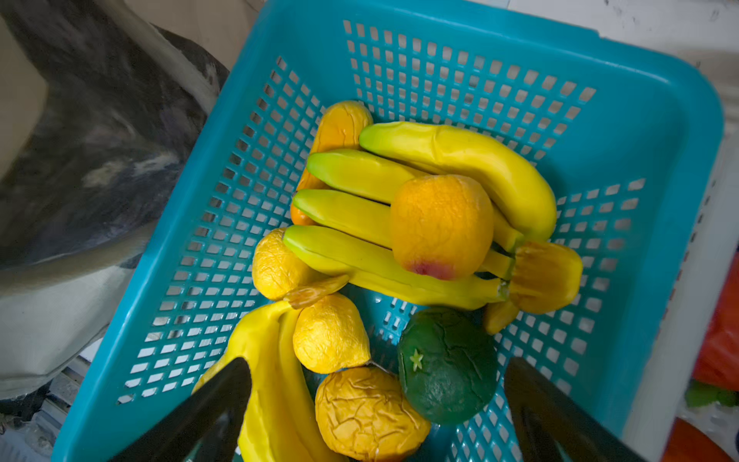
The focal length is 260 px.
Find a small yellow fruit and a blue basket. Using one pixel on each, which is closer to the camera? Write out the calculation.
Small yellow fruit: at (329, 337), depth ~ 18.6 cm
Blue basket: at (606, 111), depth ~ 14.9 cm
Comparison: 14.9 < 18.6
Closer to the camera: blue basket
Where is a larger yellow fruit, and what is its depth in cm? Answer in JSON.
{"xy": [370, 426], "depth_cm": 17.6}
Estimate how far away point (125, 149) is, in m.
0.136
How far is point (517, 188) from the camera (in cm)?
16.8
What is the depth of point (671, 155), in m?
0.124
